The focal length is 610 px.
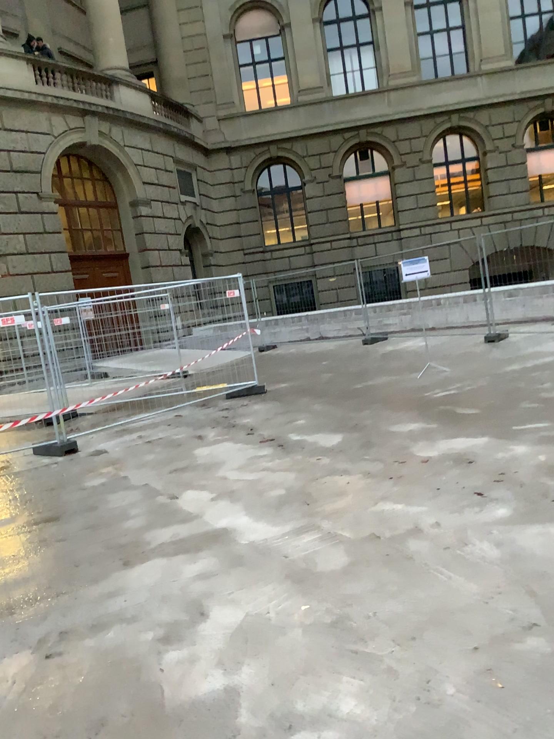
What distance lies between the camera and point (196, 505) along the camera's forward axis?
4590 millimetres

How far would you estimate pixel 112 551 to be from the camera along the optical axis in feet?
12.8

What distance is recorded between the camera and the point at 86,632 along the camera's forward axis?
2902 millimetres

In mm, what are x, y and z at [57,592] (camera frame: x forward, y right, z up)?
(3420, -1217, -1286)

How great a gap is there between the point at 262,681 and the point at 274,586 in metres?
0.78

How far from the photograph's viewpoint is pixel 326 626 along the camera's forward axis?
8.62 feet

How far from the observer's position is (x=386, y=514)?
3.83 metres

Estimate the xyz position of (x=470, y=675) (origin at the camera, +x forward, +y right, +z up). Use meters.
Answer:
(2.15, 0.68, -1.10)

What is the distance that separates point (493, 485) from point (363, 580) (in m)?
1.44

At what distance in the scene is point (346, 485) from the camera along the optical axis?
4.53 m

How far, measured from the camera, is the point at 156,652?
2.61 metres

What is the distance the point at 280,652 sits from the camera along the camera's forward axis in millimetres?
2480

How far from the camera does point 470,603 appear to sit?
2.62 m

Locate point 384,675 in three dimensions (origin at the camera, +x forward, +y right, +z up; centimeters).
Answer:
(222, 39, -114)
